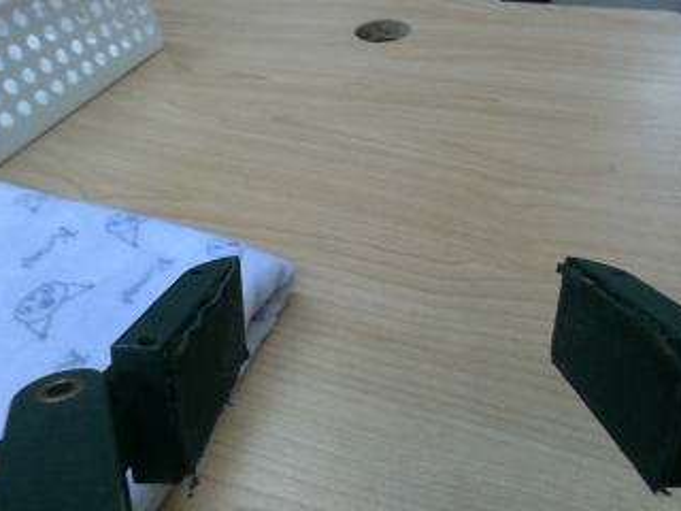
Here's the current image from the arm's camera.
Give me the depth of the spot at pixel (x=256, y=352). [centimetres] Approx. 19.1 centimetres.
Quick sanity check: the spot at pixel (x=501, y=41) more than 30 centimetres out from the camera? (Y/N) Y.
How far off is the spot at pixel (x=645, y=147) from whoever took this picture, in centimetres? Approx. 25.8 centimetres.
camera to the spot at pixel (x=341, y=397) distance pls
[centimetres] Approx. 17.5 centimetres.
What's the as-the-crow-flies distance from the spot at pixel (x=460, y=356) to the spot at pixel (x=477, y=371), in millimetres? Approx. 9 millimetres.
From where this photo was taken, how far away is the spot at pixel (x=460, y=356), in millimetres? Approx. 181 millimetres.
